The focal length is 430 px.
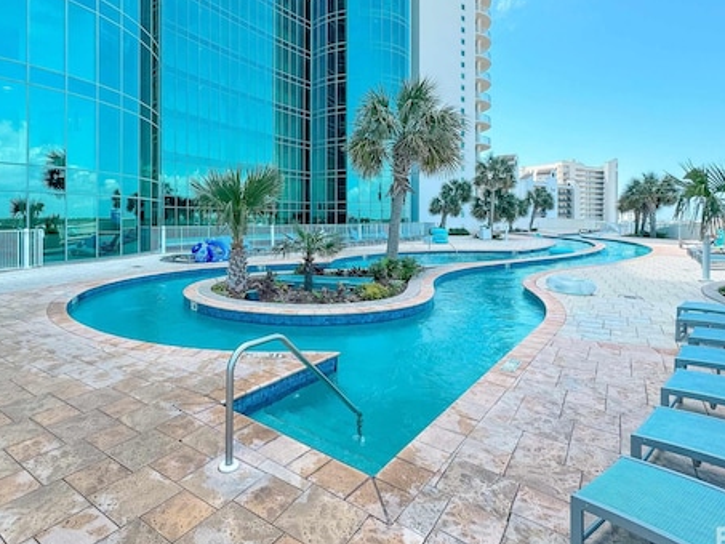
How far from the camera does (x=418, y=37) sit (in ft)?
121

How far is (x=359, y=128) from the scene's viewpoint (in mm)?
12243

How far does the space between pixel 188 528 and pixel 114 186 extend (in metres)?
15.4

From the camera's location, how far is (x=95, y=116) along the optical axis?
13.7m

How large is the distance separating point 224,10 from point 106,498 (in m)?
27.5

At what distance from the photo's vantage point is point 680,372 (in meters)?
3.92

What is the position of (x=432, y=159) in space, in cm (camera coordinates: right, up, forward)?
(184, 309, 1195)

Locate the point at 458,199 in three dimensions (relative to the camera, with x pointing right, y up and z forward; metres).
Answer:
(7.59, 6.02, 36.31)

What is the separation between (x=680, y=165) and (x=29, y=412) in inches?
458

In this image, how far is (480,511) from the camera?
2514 mm

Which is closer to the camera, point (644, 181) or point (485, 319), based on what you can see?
point (485, 319)

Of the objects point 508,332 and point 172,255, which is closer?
point 508,332

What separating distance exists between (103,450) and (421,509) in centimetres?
210

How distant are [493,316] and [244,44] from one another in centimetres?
2386

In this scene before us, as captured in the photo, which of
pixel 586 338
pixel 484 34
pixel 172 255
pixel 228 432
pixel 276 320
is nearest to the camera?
pixel 228 432

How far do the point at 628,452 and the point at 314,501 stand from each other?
2257 mm

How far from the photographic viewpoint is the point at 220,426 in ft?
10.6

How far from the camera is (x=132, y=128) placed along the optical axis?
1550 cm

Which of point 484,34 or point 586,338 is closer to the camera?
point 586,338

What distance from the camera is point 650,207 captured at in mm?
43552

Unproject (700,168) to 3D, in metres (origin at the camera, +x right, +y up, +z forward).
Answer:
(6.63, 2.08, 9.43)

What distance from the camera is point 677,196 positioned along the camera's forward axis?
399 inches

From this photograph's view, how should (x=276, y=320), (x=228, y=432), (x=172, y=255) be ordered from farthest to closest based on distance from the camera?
(x=172, y=255) → (x=276, y=320) → (x=228, y=432)
